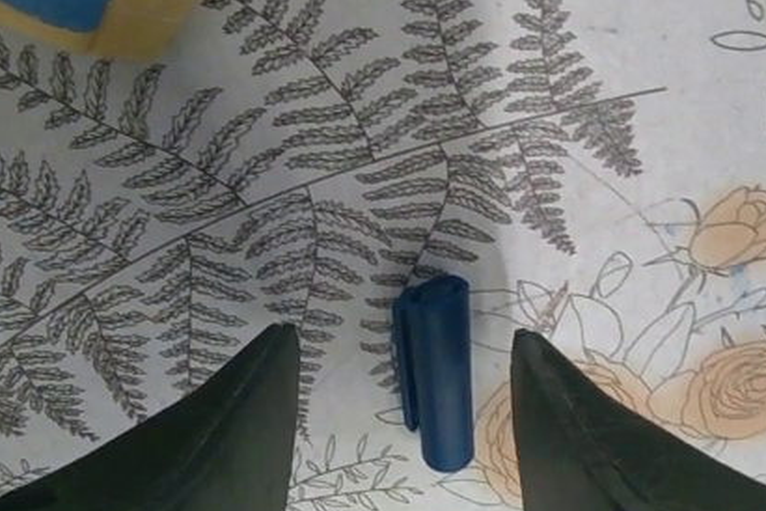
narrower than 1 inch, the blue marker cap at x=435, y=304? (yes/no) Answer: yes
